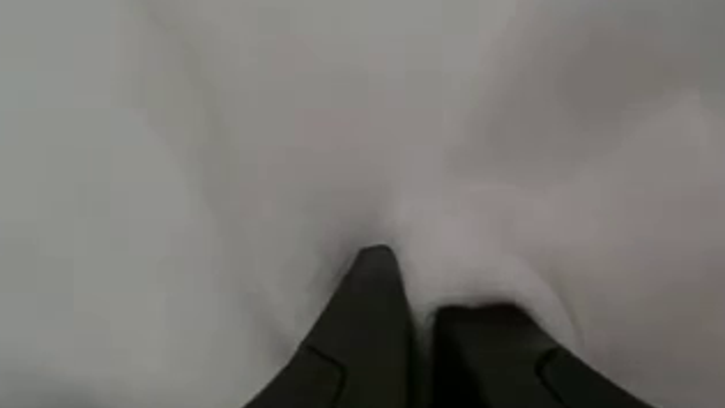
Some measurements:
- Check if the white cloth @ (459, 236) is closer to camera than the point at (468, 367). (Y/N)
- N.
